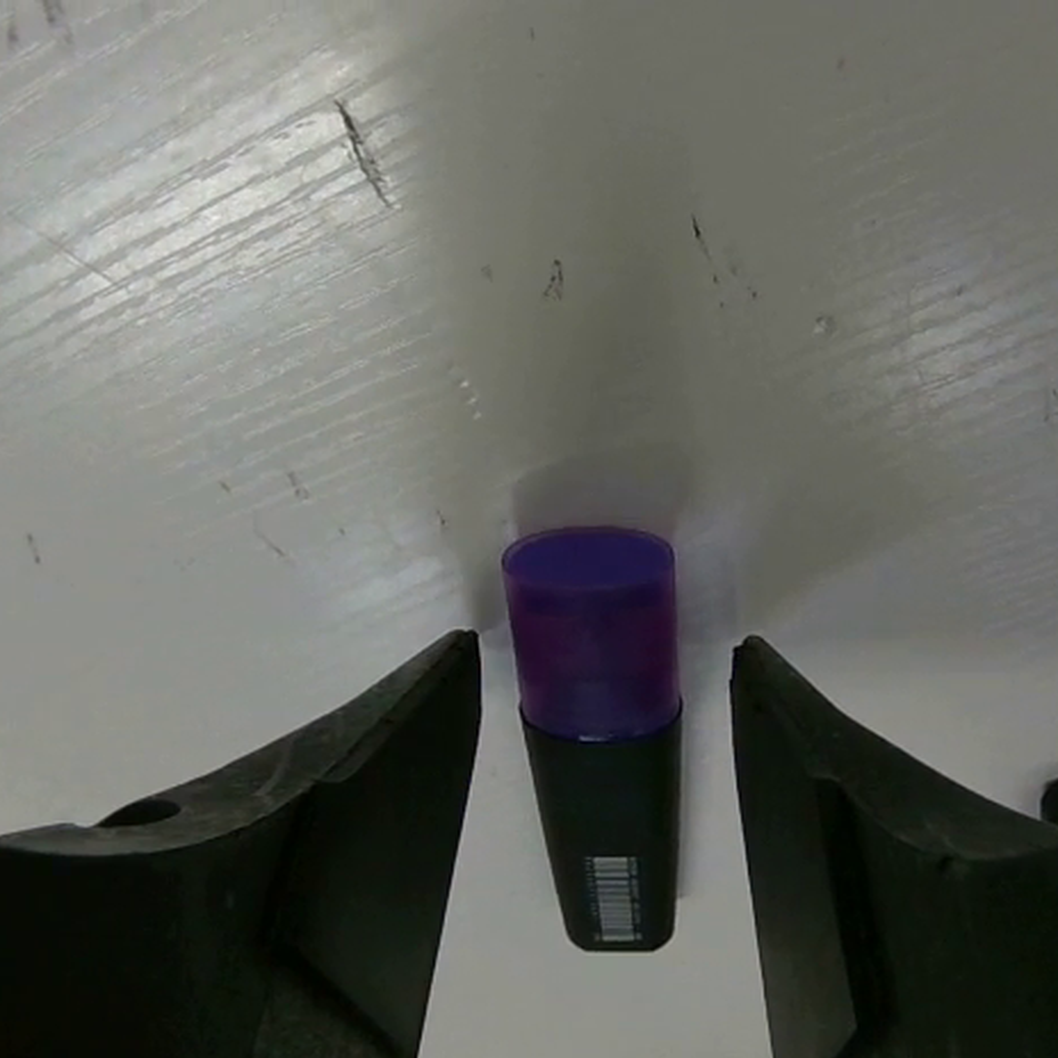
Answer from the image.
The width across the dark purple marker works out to 25 millimetres.
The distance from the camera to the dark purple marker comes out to 128 millimetres.
